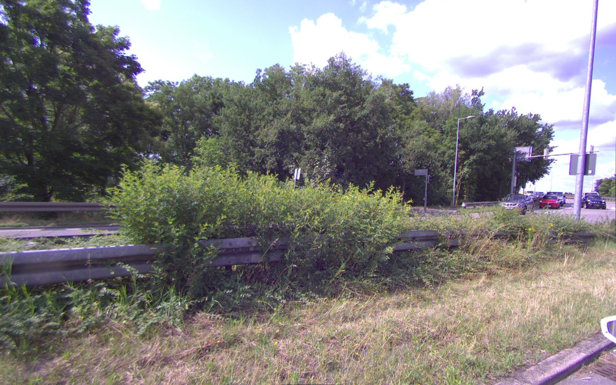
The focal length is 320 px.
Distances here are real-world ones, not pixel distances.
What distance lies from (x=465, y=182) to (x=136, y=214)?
38.0 meters

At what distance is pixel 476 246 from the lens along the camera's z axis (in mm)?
5188

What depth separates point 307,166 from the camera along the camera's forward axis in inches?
766

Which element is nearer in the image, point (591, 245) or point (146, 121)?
point (591, 245)

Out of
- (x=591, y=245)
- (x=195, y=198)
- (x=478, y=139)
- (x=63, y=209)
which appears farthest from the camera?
(x=478, y=139)

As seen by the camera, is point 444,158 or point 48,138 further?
point 444,158

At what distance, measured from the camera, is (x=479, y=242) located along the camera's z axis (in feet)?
17.1

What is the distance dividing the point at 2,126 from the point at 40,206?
3621 millimetres

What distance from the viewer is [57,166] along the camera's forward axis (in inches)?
546

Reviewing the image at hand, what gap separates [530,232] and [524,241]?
12.4 inches

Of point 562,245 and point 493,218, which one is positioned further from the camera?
point 562,245

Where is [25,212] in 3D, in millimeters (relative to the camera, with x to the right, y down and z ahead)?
(-10951, 662, 12159)

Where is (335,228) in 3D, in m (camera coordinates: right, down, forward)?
(0.32, 0.42, 4.06)

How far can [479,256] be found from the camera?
18.7ft

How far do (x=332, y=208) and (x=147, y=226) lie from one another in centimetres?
228

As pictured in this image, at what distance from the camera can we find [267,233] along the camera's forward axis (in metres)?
3.81

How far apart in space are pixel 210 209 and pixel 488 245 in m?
5.08

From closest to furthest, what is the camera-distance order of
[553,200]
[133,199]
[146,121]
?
[133,199], [146,121], [553,200]

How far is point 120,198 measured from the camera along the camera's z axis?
304cm

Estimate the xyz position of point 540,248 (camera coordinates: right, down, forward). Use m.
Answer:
(4.87, 1.08, 6.68)

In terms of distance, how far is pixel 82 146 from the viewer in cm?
1402

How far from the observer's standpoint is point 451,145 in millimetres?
34404

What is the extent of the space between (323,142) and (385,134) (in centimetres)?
599
